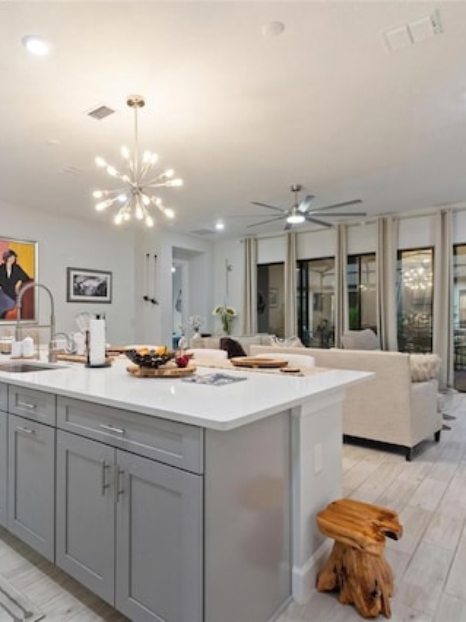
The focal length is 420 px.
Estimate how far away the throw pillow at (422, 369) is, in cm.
396.1
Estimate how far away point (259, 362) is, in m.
2.596
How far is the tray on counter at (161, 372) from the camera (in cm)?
219.1
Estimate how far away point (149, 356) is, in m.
2.191
